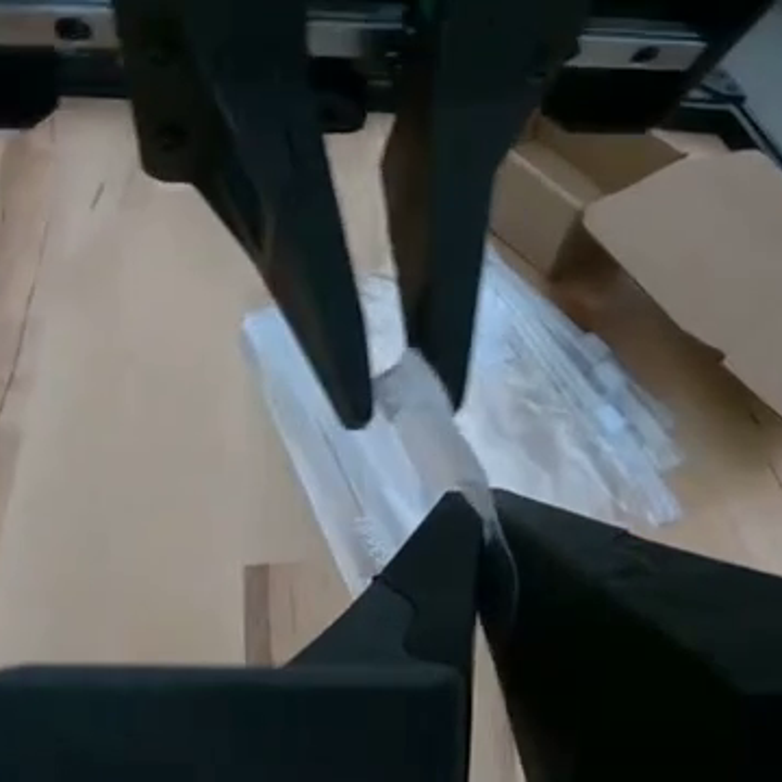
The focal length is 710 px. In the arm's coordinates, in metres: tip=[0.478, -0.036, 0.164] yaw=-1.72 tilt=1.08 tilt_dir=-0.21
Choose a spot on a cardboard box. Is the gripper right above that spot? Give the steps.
Cardboard box: at (678, 213)
Spot straight below the gripper: (377, 775)
Error right in the picture ≈ 0.149 m
Error up in the picture ≈ 0.263 m
Picture right, in the arm's axes = (cos(yaw), sin(yaw)) = (cos(-1.72), sin(-1.72)) = (-0.149, -0.989)
Picture up, in the arm's axes = (-sin(yaw), cos(yaw)) = (0.989, -0.149)
Move = error right × picture right + error up × picture up = 0.149 × (-0.149, -0.989) + 0.263 × (0.989, -0.149) = (0.238, -0.187) m
New position = tip + move = (0.478, -0.036) + (0.238, -0.187) = (0.716, -0.223) m
Distance to move = √(0.238² + (-0.187)²) = 0.303 m
Lined up (within 0.02 m)? 0.303 ≥ 0.02, so no
